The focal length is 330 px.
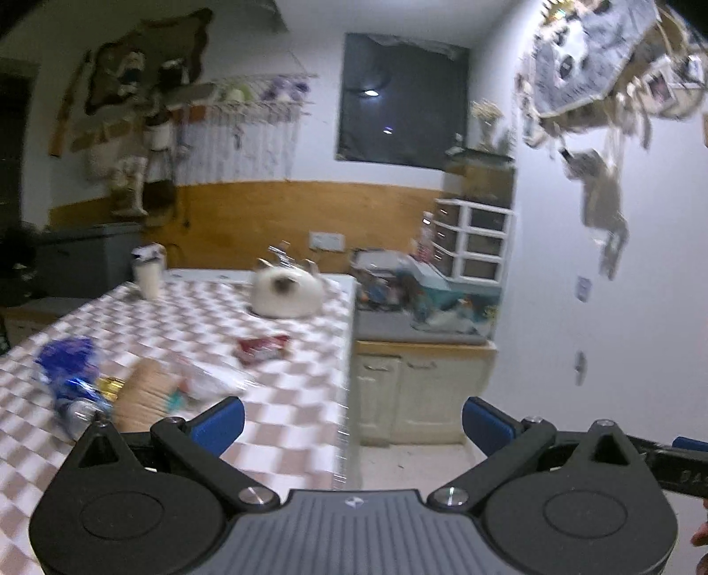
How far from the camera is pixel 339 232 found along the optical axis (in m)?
1.654

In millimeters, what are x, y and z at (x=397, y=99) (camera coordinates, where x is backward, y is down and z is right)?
(-1467, -1197, 236)

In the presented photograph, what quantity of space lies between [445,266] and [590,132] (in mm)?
743

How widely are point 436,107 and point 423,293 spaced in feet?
3.666

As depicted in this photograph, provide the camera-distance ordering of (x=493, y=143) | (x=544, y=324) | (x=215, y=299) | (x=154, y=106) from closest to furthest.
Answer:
1. (x=215, y=299)
2. (x=544, y=324)
3. (x=493, y=143)
4. (x=154, y=106)

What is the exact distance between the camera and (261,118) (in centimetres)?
142.3

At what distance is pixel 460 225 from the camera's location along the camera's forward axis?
1085mm

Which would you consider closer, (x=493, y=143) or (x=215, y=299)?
(x=215, y=299)

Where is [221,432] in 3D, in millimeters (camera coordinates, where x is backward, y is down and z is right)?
(-116, 43, -51)

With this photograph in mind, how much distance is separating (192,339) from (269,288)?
202mm

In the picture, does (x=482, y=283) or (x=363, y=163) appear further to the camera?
(x=363, y=163)

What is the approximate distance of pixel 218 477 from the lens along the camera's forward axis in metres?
0.066

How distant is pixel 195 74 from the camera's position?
1.307 metres

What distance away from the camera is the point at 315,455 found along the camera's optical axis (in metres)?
0.332

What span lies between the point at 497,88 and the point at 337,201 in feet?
3.210

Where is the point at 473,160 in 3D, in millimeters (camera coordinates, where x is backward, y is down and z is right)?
(-1021, -580, 428)

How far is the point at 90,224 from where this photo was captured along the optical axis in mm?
1583

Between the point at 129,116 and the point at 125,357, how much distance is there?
6.032 ft

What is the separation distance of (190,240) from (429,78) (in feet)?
5.299

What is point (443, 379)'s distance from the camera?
50.30 inches

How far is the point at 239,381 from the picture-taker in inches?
17.20

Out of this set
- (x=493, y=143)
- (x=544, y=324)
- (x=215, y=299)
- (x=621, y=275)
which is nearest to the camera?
(x=621, y=275)

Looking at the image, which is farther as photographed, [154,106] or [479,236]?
[154,106]
